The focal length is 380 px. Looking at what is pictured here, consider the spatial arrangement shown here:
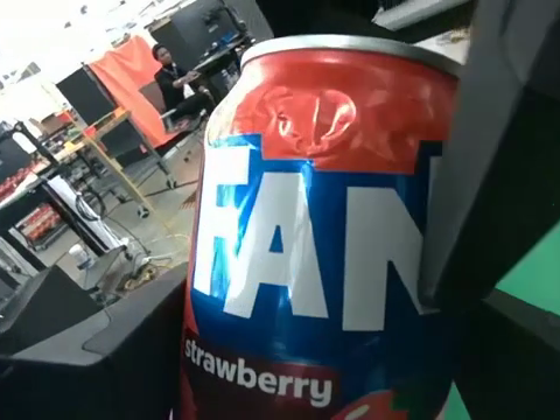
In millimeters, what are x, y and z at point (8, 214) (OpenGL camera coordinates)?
(-1940, -29, -2665)

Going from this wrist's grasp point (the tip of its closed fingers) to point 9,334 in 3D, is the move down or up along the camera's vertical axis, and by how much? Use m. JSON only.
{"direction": "down", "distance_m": 0.578}

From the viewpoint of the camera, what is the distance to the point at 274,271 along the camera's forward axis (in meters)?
0.067

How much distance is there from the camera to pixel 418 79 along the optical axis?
0.068 metres

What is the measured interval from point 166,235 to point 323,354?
345.0cm

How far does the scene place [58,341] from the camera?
0.200ft

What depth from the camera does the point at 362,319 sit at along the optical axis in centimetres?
6.5

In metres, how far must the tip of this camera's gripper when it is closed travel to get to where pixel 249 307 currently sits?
0.044

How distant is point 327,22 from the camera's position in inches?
4.94

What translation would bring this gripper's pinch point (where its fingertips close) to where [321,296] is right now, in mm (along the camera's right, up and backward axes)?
(-2, 5, 44)

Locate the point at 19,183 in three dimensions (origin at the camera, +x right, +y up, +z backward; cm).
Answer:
(-199.9, 20.1, -286.1)

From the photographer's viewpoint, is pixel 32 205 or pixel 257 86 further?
pixel 32 205

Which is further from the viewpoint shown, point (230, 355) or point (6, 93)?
point (6, 93)

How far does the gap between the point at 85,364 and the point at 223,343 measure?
0.024 metres

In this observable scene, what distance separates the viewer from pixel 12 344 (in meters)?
1.794

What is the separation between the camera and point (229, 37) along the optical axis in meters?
4.057

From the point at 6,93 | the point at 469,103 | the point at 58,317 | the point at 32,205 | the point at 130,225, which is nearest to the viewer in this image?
the point at 469,103

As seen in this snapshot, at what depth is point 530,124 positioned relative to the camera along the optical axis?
4.9 cm

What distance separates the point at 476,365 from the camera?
0.081m

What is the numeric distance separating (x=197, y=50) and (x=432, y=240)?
435.8 centimetres

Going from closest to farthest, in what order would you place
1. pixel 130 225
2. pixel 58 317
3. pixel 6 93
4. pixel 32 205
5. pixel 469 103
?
1. pixel 469 103
2. pixel 58 317
3. pixel 32 205
4. pixel 130 225
5. pixel 6 93

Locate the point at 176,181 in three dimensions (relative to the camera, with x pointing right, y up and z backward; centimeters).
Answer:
(-120.2, 33.2, -439.9)

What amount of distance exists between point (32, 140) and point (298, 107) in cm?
340.6

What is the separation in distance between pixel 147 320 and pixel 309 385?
0.105 feet

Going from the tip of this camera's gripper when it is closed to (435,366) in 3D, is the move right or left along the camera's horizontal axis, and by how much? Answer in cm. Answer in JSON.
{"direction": "right", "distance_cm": 2.0}

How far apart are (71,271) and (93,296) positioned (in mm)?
718

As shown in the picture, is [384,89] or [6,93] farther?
[6,93]
